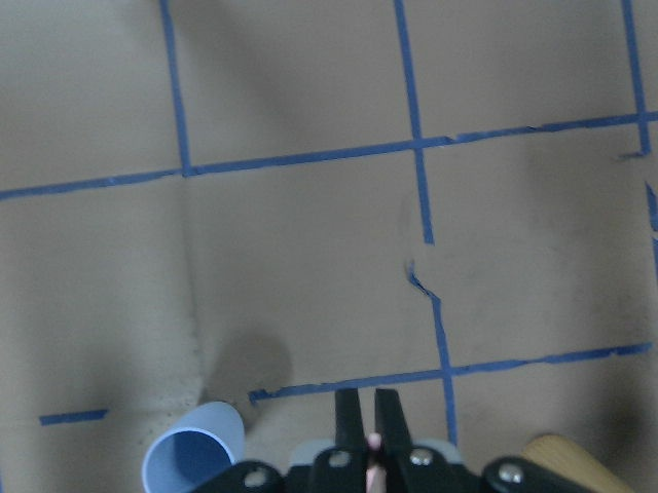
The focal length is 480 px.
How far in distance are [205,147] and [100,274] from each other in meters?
0.172

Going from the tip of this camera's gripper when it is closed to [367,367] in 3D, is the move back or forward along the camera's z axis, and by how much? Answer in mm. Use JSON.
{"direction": "forward", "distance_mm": 335}

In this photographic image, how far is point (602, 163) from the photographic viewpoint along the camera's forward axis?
0.492 m

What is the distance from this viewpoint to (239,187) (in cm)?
49.2

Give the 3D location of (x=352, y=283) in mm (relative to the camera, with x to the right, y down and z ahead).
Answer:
(18, 42, 493)

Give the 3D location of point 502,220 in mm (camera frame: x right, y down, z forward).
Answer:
(173, -24, 492)

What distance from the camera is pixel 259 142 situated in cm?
49.1

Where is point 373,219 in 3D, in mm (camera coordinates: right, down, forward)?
(40, -25, 492)

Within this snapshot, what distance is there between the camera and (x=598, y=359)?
495 millimetres

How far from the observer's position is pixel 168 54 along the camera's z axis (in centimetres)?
48.9

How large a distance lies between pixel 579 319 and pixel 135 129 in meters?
0.502

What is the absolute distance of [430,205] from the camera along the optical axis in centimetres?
49.2

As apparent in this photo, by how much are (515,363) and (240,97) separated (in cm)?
39.8

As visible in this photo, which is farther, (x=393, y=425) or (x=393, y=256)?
(x=393, y=256)

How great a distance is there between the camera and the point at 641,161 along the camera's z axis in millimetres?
492

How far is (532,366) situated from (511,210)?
6.47 inches

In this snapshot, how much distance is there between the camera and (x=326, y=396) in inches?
19.51

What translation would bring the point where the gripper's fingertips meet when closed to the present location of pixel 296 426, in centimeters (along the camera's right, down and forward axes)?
(-5.1, 13.2, 33.7)

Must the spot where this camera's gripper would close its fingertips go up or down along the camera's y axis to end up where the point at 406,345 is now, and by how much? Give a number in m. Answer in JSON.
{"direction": "down", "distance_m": 0.047}

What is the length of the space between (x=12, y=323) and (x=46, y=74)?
0.262m

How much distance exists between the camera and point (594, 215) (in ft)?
1.615

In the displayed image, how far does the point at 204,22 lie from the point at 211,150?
0.132 m

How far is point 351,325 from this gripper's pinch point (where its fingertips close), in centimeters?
33.5
